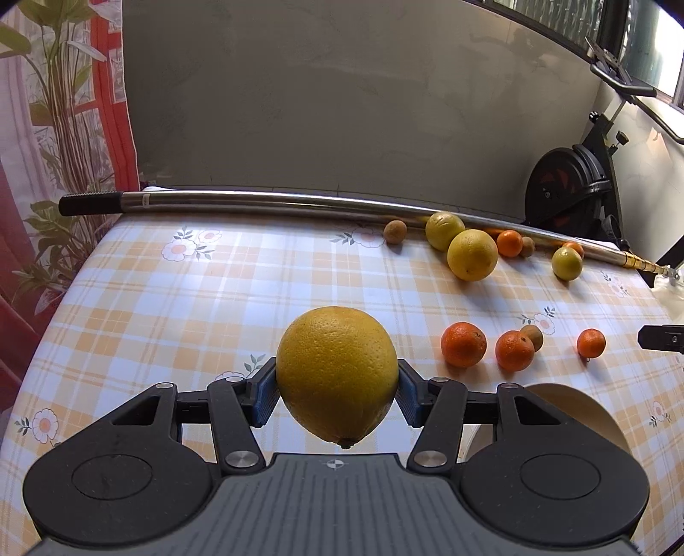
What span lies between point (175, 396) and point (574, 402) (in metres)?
0.292

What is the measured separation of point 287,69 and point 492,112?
0.886 m

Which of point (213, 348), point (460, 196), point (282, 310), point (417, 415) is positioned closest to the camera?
point (417, 415)

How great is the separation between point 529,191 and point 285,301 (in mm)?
1427

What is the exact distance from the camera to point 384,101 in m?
1.130

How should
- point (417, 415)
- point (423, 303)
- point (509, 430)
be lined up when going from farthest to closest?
point (423, 303) → point (417, 415) → point (509, 430)

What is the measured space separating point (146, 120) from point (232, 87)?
0.434m

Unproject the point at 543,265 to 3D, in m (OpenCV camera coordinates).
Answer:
(0.293, -0.034, 0.384)

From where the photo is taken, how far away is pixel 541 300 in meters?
0.329

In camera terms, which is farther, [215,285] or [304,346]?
[215,285]

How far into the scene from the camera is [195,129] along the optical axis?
1.174 m

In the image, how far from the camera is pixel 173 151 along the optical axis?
122.6 centimetres

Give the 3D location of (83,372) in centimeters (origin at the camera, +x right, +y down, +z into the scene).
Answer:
(-20.9, 6.9, 19.7)

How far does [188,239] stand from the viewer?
1.083 feet

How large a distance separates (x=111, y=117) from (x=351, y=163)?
1.007 meters

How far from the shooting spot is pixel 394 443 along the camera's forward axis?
0.666 ft

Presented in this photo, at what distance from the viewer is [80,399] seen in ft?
0.594

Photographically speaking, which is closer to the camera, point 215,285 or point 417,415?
point 417,415

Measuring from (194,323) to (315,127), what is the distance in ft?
3.900

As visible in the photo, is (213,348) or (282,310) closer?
(213,348)

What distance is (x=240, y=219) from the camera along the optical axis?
366 millimetres

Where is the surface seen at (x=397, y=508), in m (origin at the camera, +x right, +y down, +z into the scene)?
(0.011, 0.039, 0.046)

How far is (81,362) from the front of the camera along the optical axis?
0.203 meters
